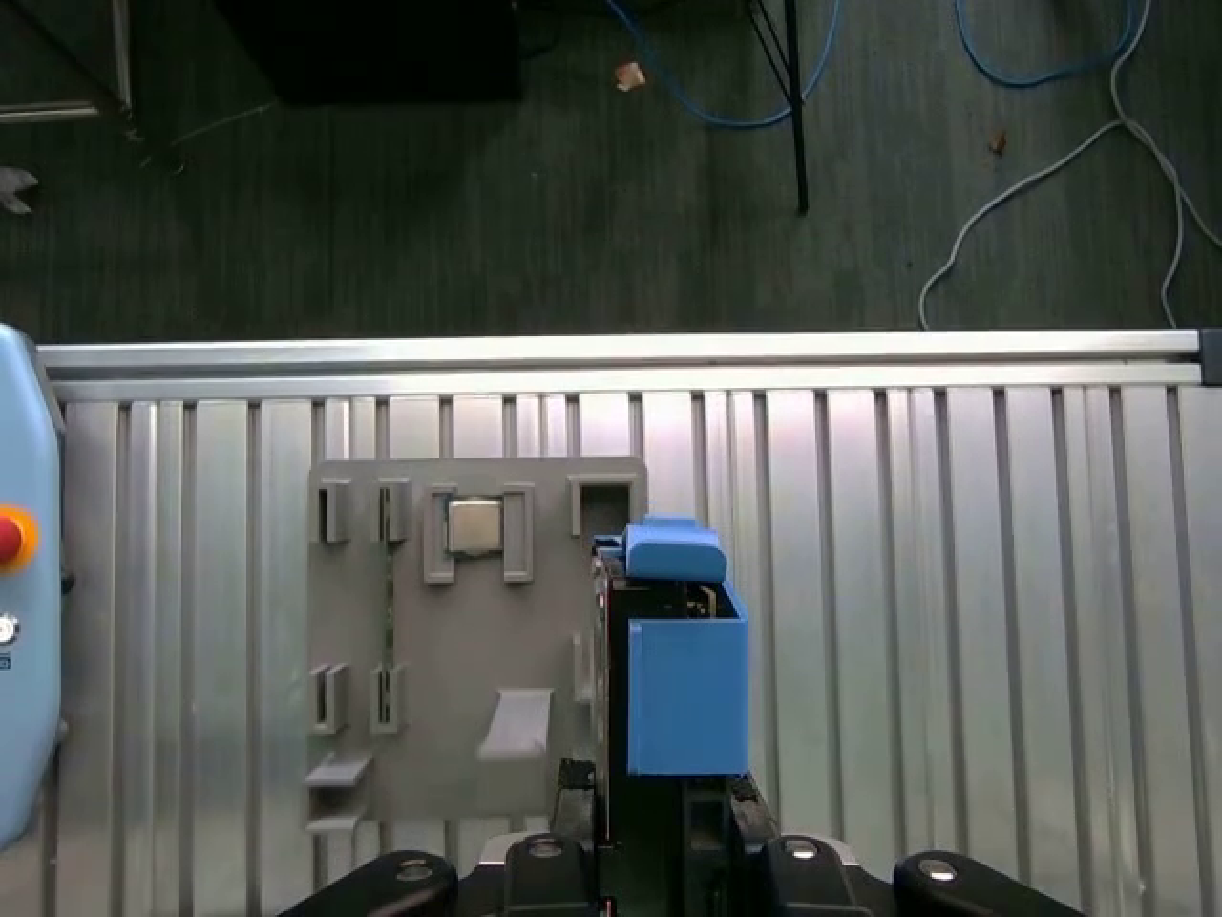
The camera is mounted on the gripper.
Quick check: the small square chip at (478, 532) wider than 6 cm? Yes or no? No
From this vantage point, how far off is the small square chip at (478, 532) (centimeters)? 45 cm
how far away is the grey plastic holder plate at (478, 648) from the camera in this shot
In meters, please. 0.45 m
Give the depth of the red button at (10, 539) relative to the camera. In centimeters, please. 41 cm
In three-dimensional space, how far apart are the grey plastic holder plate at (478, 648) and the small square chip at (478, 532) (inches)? 3 in
